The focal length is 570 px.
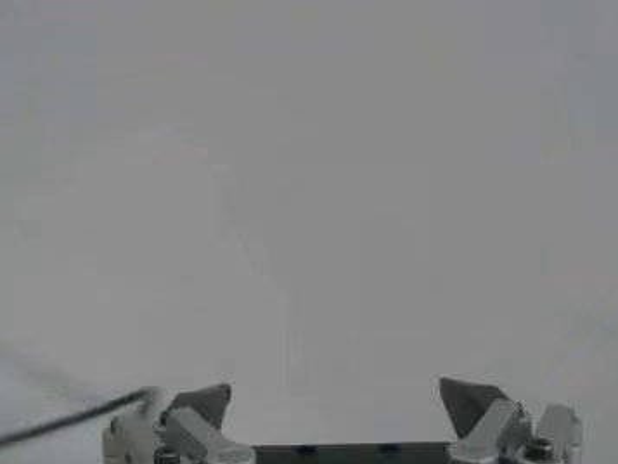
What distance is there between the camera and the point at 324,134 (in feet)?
1.315

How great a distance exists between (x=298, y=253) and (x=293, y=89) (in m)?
0.115

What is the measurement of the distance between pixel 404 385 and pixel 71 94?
341 millimetres

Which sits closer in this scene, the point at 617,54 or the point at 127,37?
the point at 617,54

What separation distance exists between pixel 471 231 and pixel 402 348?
3.83 inches

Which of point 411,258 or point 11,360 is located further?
point 11,360

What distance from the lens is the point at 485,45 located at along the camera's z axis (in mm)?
378

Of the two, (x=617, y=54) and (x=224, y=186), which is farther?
(x=224, y=186)

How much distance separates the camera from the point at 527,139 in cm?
37.7

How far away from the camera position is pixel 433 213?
15.36 inches

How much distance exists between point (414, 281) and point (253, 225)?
0.410 ft

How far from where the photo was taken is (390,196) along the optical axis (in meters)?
0.395

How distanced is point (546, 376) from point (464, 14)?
0.820ft

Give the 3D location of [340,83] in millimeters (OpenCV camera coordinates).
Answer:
(22, -100, 396)

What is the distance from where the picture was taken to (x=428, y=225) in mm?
392

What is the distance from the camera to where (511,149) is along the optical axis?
37.9 centimetres

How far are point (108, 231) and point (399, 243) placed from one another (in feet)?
0.778

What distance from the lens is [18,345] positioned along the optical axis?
49.4cm

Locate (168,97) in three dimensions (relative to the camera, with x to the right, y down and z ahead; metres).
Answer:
(-0.104, -0.099, 0.433)

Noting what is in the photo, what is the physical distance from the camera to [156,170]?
44.7 centimetres

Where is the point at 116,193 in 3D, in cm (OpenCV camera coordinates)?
(-15.3, -3.0, 46.1)
